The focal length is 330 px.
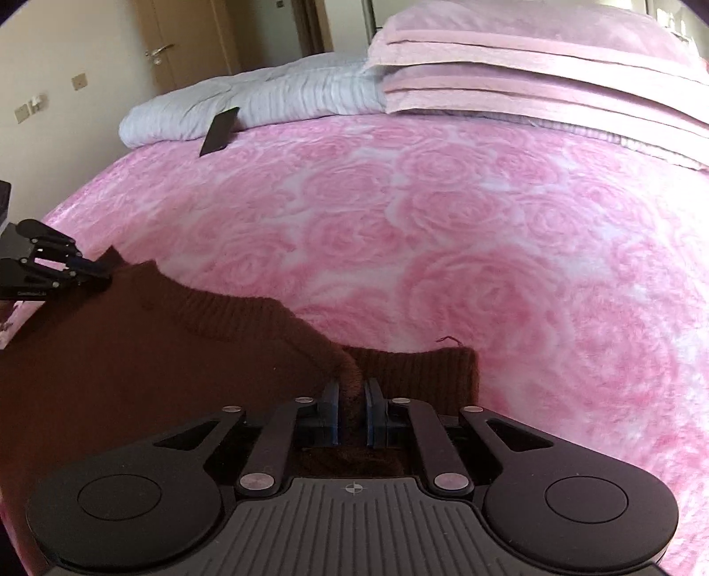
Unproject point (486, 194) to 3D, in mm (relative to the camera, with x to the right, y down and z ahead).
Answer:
(170, -141, 361)

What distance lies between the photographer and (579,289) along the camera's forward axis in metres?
0.241

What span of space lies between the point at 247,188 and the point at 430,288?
1.107 ft

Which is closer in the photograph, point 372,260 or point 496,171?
point 372,260

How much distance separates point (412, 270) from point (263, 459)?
9.55 inches

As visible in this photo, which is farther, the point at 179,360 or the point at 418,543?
the point at 179,360

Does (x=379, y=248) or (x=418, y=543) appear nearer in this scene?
(x=418, y=543)

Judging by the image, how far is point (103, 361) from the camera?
20.2 cm

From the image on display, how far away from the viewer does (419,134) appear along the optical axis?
0.535 meters

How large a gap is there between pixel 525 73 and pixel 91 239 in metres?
0.861

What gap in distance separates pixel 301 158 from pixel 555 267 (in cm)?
42.9

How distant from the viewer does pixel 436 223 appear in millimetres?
332

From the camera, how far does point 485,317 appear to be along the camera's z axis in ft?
0.780

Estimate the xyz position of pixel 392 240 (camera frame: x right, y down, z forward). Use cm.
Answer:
(4.5, -6.9, 31.9)

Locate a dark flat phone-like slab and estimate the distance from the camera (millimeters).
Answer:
[220, 131], 715 millimeters

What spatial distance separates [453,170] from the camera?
416 mm

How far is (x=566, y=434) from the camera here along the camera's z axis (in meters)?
0.163

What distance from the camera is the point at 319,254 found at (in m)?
0.320
